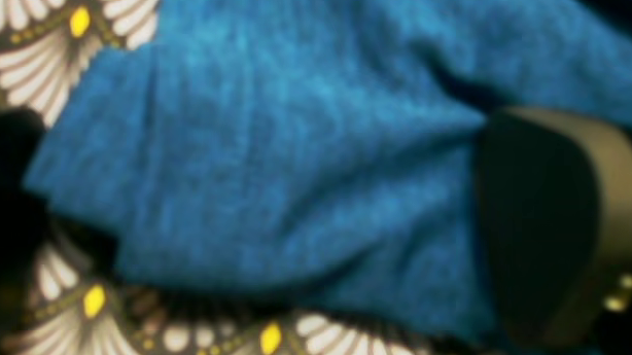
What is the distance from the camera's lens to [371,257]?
0.096 m

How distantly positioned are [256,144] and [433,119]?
31 millimetres

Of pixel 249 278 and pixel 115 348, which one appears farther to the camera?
pixel 115 348

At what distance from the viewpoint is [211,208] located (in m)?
0.090

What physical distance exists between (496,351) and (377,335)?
0.083 ft

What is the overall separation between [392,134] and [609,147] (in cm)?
3.3

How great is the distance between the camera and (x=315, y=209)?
0.094m

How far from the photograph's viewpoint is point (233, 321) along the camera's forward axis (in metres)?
0.120

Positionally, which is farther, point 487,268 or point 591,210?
point 487,268

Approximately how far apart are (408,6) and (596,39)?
0.034 metres

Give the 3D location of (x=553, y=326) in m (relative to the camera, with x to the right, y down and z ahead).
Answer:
(0.032, 0.020, 0.078)

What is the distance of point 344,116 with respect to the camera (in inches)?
3.73

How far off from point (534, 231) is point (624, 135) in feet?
0.056

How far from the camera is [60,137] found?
0.088 m

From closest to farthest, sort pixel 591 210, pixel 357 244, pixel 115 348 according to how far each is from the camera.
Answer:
pixel 591 210
pixel 357 244
pixel 115 348

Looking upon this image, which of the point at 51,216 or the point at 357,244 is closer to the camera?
the point at 357,244

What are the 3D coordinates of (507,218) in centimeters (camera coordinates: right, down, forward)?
(2.9, 0.6, 8.9)

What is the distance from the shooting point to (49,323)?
11.8 centimetres

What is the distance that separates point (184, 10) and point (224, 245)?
0.146ft

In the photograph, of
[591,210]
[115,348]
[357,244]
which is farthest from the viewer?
[115,348]

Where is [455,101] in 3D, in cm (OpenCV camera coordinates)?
(2.5, -1.4, 10.3)

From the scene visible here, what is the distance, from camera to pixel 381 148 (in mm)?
95

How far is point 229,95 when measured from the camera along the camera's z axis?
0.302ft
